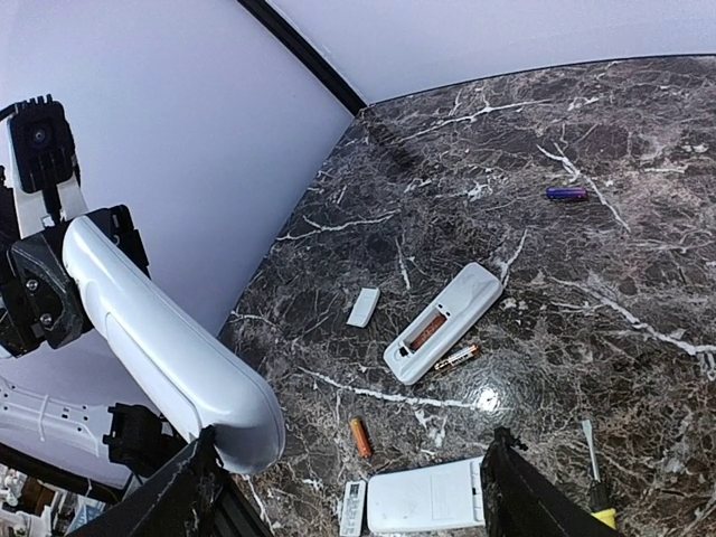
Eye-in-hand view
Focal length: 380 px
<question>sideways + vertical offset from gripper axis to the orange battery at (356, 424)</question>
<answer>Aligning the claw with the orange battery at (356, 424) in the tool frame takes 0.8 centimeters right and 20.7 centimeters down.</answer>
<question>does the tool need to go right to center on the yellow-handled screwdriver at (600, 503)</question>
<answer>Yes.</answer>
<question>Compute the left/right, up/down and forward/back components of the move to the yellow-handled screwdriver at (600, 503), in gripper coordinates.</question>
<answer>In the end effector's own frame, reaching the yellow-handled screwdriver at (600, 503) takes a move of 16.3 centimeters right, 12.6 centimeters down and 3.4 centimeters forward.</answer>
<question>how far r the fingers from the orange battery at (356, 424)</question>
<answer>The orange battery at (356, 424) lies roughly 28.5 centimeters from the fingertips.</answer>
